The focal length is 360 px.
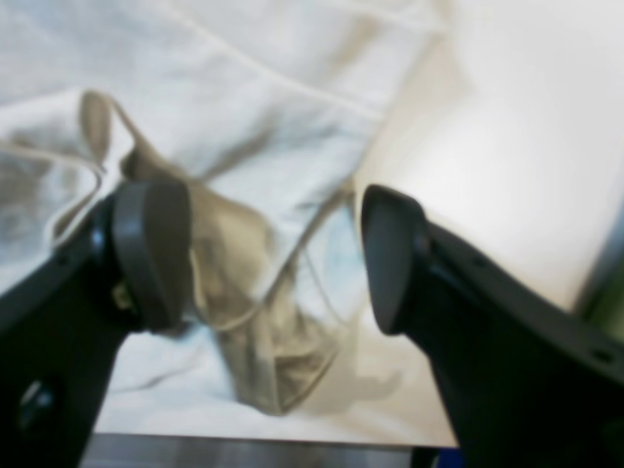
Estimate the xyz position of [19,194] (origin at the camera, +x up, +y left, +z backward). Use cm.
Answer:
(1.2, 8.6, -9.5)

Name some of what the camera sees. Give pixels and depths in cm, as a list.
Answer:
- t-shirt [247,311]: 13.8 cm

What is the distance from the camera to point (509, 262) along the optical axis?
15.0cm

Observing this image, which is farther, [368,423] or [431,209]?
[368,423]

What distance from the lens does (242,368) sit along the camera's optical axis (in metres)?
0.148

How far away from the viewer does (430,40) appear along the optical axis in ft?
0.366

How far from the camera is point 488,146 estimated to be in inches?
5.08

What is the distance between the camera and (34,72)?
3.50 inches

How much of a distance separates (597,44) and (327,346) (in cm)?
14.2

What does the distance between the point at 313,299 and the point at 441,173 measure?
68 mm

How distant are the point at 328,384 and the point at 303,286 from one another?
0.192 ft

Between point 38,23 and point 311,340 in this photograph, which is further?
point 311,340

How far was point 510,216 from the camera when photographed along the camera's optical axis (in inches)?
5.55

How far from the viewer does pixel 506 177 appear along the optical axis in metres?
0.134

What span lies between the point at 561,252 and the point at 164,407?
191 millimetres

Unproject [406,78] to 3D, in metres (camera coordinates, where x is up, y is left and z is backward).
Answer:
(0.049, -0.029, -0.115)

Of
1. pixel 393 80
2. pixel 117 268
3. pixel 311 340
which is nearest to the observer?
pixel 117 268

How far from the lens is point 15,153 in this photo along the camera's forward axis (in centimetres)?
9.0
